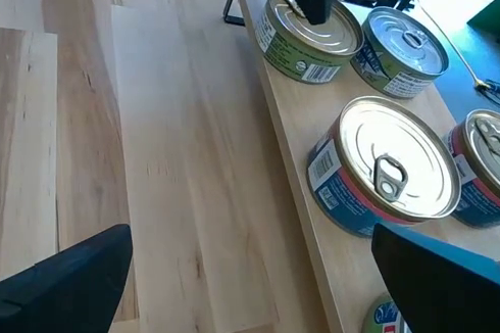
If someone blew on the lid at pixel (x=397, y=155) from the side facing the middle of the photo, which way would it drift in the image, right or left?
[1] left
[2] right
2
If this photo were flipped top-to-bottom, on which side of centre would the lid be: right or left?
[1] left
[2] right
2
